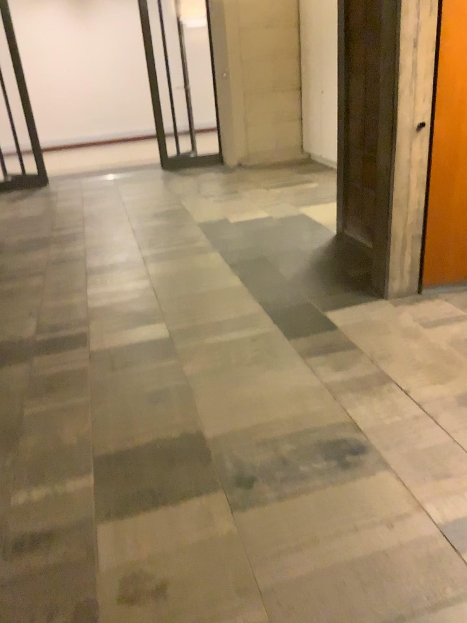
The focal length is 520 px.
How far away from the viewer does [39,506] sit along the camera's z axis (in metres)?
1.85

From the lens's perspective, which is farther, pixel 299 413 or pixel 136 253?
pixel 136 253

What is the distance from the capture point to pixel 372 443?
202 cm

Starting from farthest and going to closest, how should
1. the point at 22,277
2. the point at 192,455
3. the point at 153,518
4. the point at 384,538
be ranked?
1. the point at 22,277
2. the point at 192,455
3. the point at 153,518
4. the point at 384,538

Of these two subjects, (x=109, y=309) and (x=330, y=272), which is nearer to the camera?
(x=109, y=309)

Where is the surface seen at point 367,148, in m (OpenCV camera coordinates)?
(0.95, -1.10, 3.67)

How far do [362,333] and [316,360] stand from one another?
1.23 feet

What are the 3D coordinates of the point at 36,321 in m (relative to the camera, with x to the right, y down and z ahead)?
(-1.24, 0.10, 3.30)

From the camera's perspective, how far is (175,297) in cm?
342

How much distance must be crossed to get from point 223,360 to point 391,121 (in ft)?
4.96

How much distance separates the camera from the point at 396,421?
2131 mm

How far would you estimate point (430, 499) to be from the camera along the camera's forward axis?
1755 millimetres

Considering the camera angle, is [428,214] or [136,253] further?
[136,253]

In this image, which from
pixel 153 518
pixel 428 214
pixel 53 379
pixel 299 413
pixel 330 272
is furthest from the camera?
pixel 330 272

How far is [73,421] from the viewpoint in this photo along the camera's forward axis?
228 cm

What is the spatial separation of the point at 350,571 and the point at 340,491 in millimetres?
314

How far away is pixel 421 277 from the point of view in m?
3.14

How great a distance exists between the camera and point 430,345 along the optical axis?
264 cm

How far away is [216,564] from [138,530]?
30 cm

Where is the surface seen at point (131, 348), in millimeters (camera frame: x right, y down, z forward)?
(-559, 239, 2879)

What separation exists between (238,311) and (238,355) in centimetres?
52

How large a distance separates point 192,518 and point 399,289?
1.94 m

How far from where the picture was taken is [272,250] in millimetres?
4070
